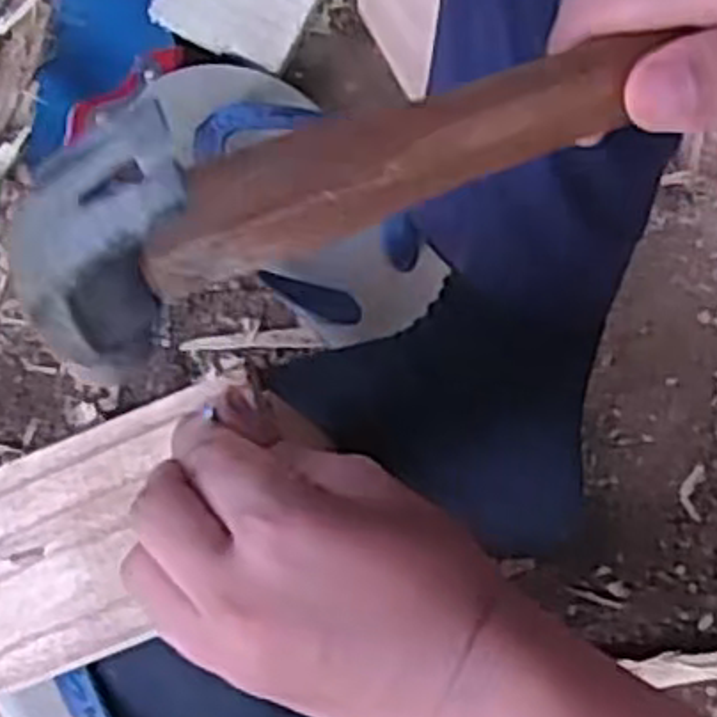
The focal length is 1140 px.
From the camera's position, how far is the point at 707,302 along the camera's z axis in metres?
0.634

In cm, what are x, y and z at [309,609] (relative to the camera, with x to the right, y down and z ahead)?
(-1.3, 6.8, 31.4)

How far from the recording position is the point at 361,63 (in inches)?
27.71

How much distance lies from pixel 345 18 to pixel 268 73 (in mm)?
69

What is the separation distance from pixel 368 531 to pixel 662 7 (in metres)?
0.158

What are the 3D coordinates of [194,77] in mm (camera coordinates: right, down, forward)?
(-96, -164, 655)

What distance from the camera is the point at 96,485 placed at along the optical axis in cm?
39.7

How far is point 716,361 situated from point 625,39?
39.0cm

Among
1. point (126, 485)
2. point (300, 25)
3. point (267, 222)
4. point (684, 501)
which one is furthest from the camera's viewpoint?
point (300, 25)

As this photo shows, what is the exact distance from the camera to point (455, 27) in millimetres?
437

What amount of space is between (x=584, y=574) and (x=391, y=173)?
1.291 ft

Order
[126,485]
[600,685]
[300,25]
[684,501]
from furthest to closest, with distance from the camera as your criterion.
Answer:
1. [300,25]
2. [684,501]
3. [126,485]
4. [600,685]

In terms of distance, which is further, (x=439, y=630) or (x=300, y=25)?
(x=300, y=25)

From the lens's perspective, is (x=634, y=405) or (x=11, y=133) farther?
(x=11, y=133)

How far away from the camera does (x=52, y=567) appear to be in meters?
0.396

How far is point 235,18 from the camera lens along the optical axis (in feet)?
2.235

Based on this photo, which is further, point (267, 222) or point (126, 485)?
point (126, 485)

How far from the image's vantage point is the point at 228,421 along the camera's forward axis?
14.23 inches

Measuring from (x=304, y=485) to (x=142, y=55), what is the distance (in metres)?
0.432

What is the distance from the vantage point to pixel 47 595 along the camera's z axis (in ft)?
1.294

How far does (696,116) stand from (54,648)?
0.270 metres

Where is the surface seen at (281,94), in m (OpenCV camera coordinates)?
(-0.046, -0.156, 0.665)

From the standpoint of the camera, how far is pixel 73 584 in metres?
0.393
